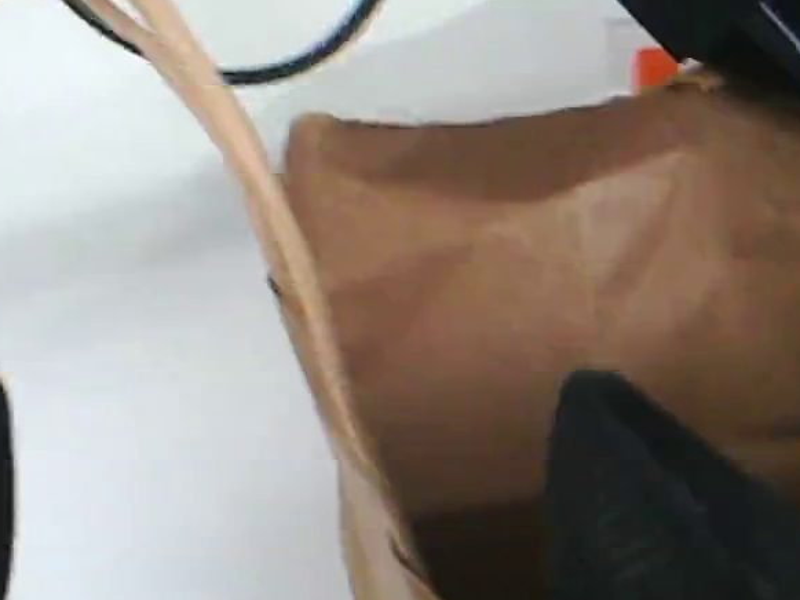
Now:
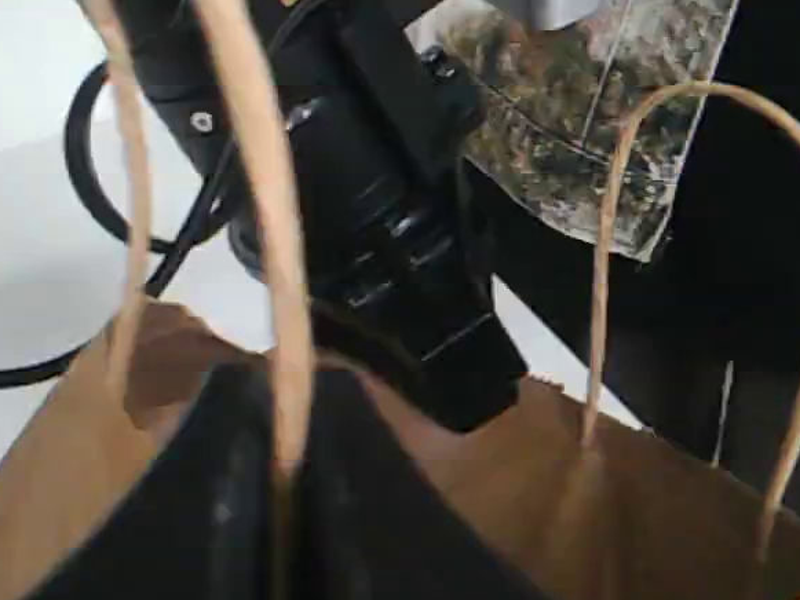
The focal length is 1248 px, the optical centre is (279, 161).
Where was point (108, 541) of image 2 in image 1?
on the gripper
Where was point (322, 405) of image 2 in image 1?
on the gripper
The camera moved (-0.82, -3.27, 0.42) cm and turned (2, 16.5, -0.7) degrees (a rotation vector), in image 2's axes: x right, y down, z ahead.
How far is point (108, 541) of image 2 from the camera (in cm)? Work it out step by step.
Match in image 1: it moves with the camera, so can't triangulate
Depth by eye ≈ 8.3 cm
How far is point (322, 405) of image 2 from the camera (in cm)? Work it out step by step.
Match in image 1: it moves with the camera, so can't triangulate
Depth by eye ≈ 10.5 cm
